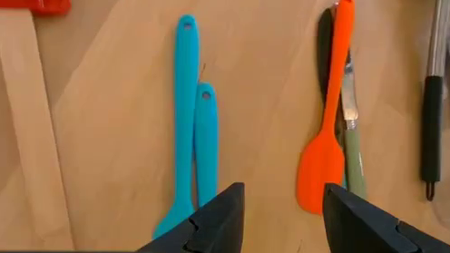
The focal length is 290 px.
1. Is the sign of range_to(the wooden-handled red spatula @ x=17, y=86) minus range_to(the orange spatula @ x=327, y=114) positive or negative?
Negative.
2. Which of the orange spatula @ x=327, y=114 or the wooden-handled red spatula @ x=17, y=86 would come nearer the other if slid rightward in the camera's view?
The wooden-handled red spatula.
3. If x runs from the photo's left edge rightward, is the wooden-handled red spatula @ x=17, y=86's x minus the orange spatula @ x=327, y=114's x negative?
Yes.
